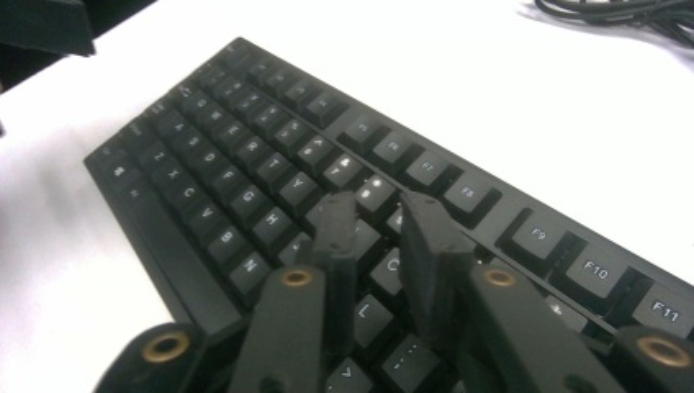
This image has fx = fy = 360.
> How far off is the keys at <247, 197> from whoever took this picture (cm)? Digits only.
16.0
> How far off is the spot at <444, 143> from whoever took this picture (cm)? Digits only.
17.8
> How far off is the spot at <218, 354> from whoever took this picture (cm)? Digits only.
6.1
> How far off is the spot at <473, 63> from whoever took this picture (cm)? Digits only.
20.3
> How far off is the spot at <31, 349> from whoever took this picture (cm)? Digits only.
17.0
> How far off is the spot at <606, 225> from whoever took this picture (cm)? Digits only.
13.8
